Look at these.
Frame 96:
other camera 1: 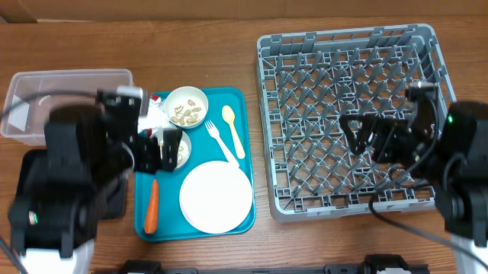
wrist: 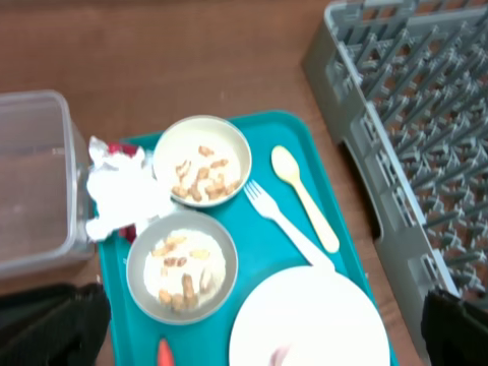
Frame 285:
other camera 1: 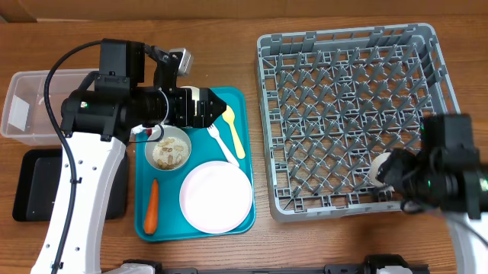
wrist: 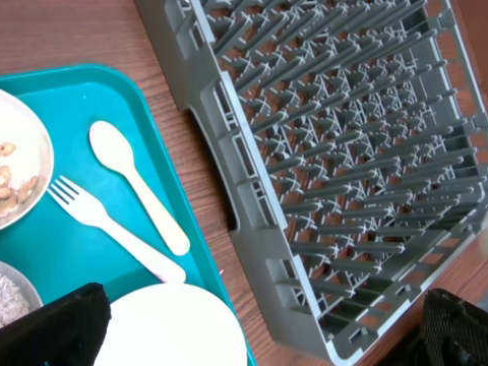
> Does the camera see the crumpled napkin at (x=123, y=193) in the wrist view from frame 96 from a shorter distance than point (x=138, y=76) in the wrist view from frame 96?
Yep
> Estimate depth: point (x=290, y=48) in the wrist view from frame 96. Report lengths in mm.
Looks like 554 millimeters.
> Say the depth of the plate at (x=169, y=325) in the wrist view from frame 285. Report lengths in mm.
The depth is 347 millimeters.
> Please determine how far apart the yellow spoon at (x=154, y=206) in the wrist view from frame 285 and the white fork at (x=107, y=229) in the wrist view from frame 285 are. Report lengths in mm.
They're about 50 millimeters apart.
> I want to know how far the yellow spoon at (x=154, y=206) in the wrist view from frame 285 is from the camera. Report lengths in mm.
352 millimeters or so.
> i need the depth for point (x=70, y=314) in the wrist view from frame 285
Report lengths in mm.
80 millimeters from the camera.
